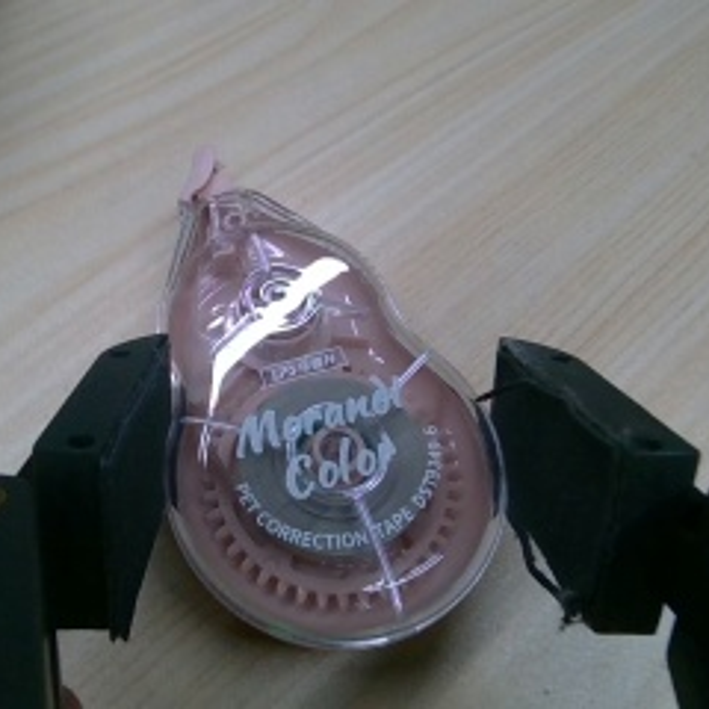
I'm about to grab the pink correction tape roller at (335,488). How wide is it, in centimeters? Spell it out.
four centimetres
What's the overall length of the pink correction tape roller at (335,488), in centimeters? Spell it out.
six centimetres
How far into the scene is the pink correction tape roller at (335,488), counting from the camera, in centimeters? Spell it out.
eight centimetres
